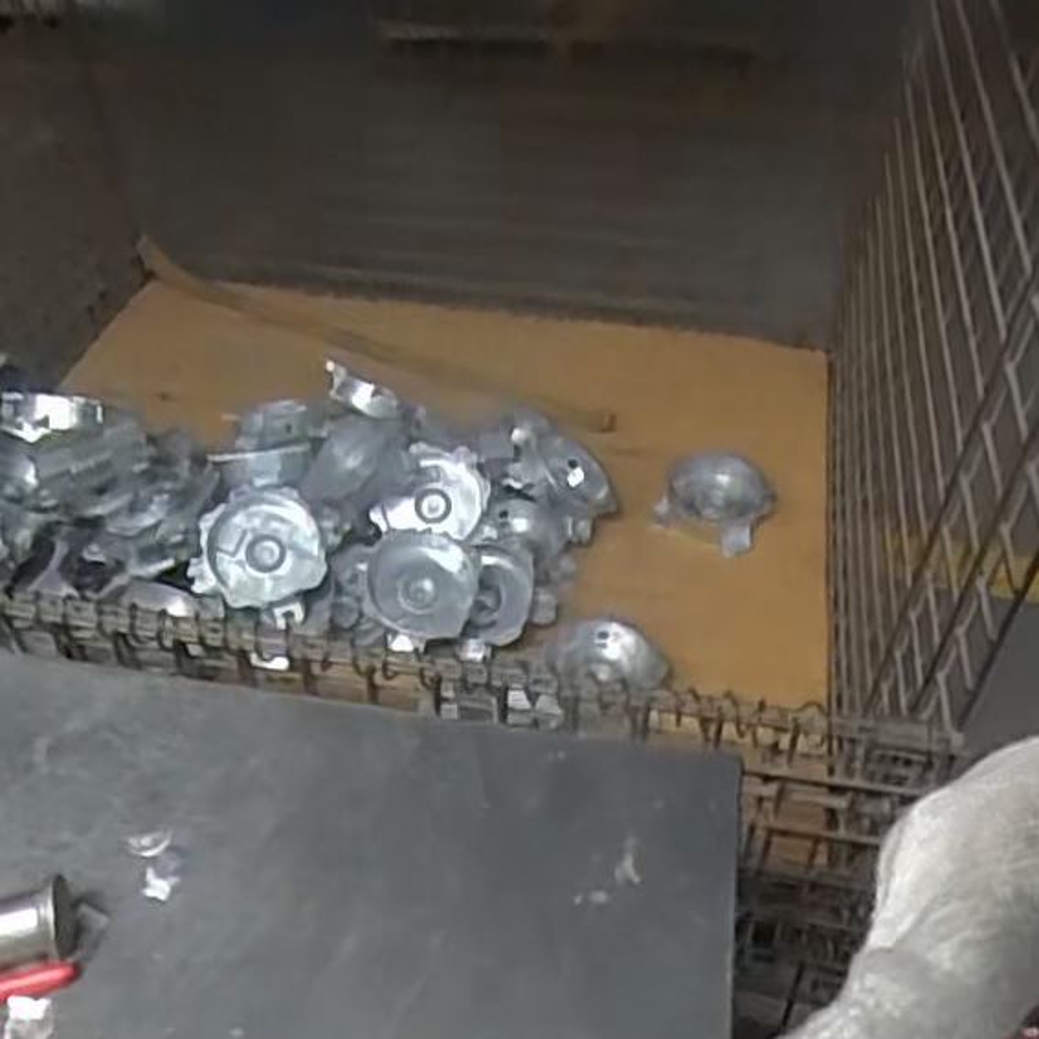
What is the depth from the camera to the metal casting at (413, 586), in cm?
117.2
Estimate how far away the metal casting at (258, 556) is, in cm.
117.7
